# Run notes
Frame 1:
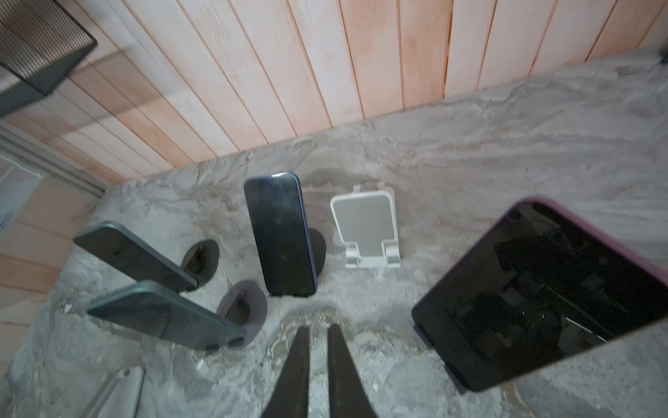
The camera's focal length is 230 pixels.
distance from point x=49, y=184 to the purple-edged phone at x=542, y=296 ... 949 mm.
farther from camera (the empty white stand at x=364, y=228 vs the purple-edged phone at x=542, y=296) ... The empty white stand.
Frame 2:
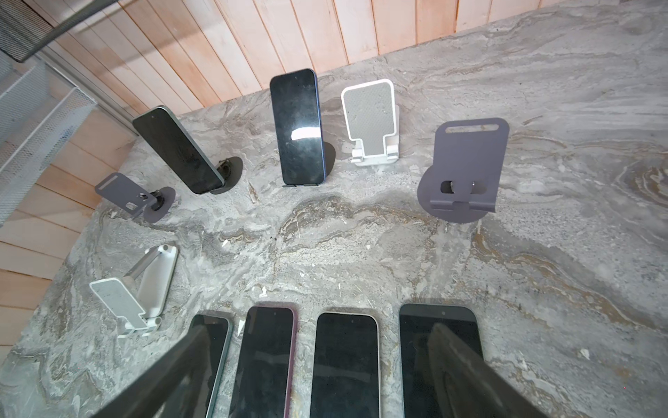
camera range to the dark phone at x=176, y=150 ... 375 mm.
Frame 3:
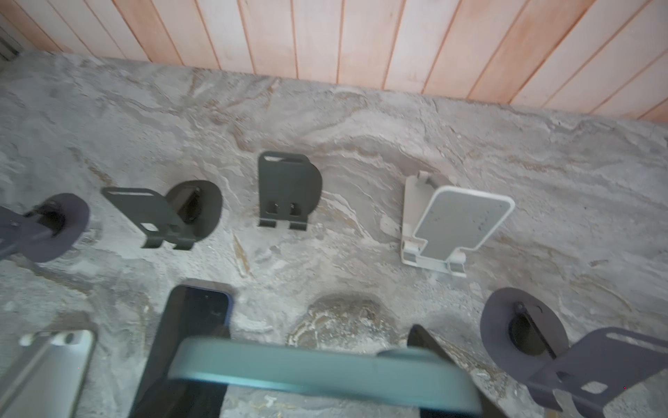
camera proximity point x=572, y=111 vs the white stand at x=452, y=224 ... The white stand at x=452, y=224.
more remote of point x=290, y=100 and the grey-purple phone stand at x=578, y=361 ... Point x=290, y=100.
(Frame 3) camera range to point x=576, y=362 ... 174 mm.
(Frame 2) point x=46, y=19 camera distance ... 519 mm.
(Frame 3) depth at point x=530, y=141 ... 332 mm.
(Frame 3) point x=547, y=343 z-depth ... 210 mm.
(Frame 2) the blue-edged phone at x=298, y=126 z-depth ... 333 mm.
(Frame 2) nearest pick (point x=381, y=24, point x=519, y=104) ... Point x=519, y=104.
